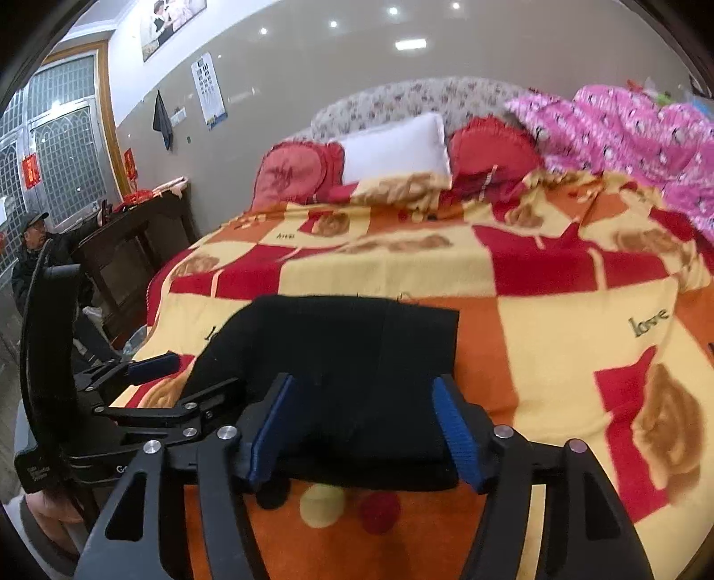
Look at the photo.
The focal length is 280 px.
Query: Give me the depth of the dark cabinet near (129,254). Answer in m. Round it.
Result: 1.84 meters
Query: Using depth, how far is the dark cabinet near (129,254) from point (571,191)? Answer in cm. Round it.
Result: 304 centimeters
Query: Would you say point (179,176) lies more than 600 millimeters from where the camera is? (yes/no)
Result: Yes
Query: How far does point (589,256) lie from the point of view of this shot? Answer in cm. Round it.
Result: 22 centimeters
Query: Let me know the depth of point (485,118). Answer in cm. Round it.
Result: 66 centimeters
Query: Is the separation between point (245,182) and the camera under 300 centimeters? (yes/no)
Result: Yes
